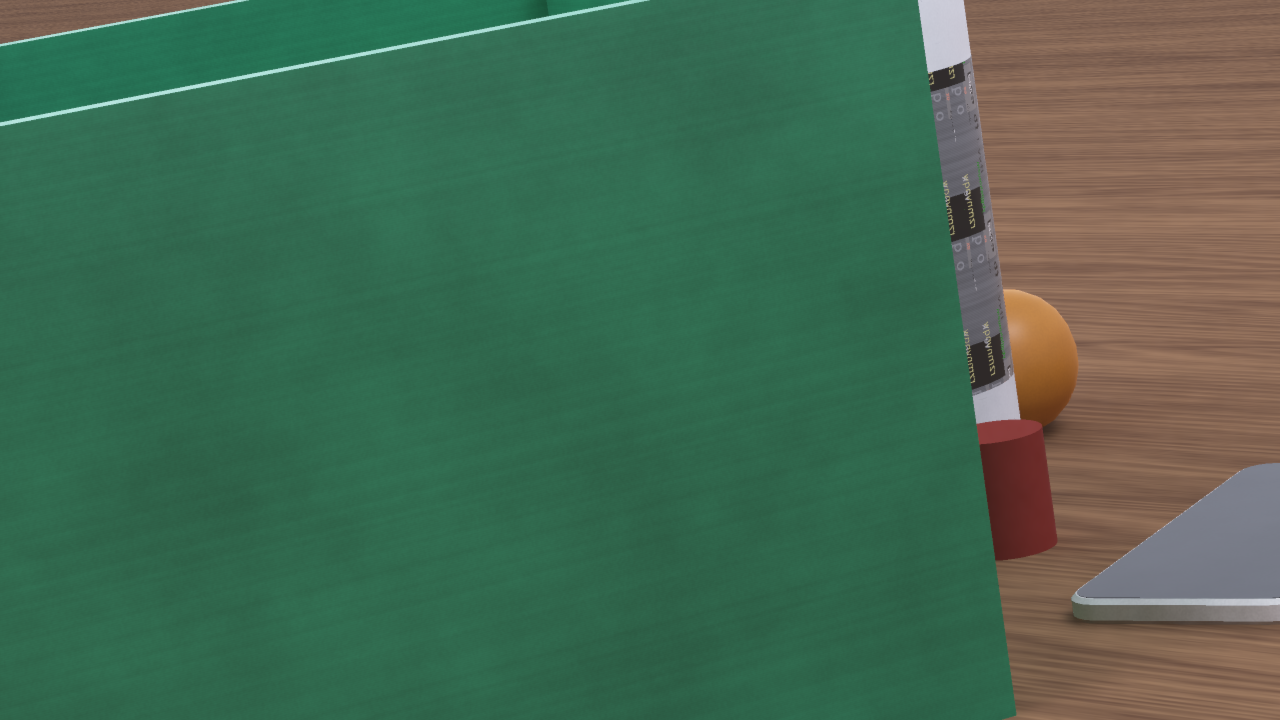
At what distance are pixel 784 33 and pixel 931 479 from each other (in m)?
0.13

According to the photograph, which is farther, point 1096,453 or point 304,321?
point 1096,453

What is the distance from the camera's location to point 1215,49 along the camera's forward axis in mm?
2401

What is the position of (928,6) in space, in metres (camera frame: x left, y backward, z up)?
(-0.099, -1.244, 0.122)

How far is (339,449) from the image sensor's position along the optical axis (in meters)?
0.94

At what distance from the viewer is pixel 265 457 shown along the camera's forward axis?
0.93 metres

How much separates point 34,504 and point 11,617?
2.9 cm

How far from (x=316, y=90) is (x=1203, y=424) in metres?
0.52

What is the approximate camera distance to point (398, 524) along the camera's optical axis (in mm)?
947

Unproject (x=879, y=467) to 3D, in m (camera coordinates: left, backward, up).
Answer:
(-0.066, -1.002, -0.030)

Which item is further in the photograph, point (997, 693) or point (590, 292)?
point (997, 693)

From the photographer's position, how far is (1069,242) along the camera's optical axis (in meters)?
1.77

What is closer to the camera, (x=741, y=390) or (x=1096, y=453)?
(x=741, y=390)

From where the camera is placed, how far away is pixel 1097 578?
1127mm

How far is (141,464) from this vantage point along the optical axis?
917mm

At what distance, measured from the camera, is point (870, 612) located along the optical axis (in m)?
1.01

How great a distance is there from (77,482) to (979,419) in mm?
444
